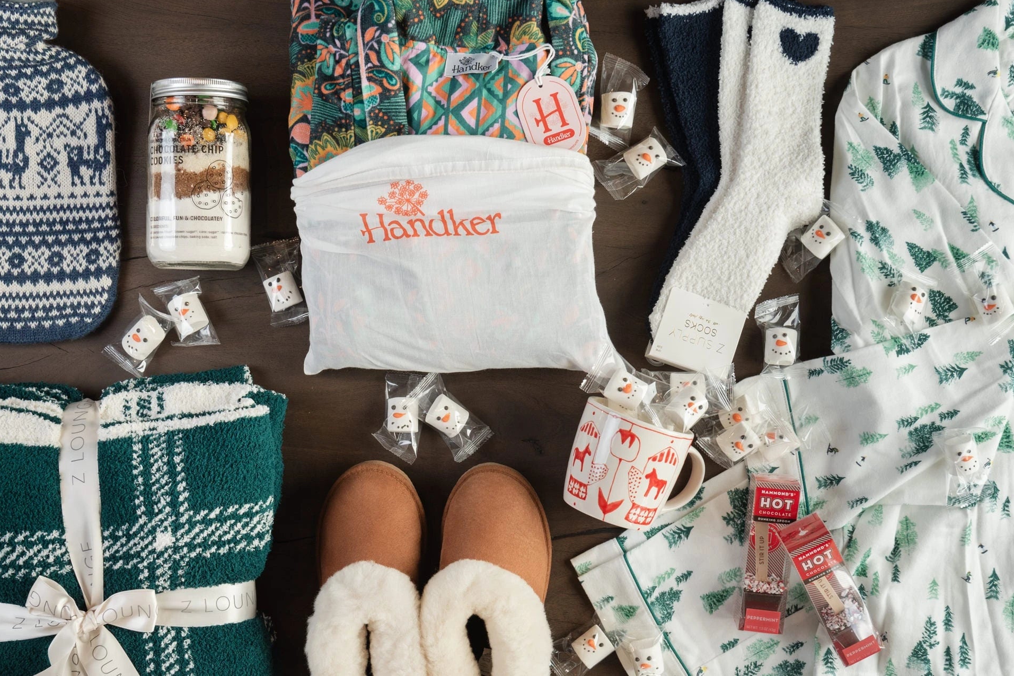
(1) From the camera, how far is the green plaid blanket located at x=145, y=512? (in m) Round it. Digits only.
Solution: 0.78
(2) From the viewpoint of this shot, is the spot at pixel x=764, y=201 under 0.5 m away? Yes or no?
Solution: no
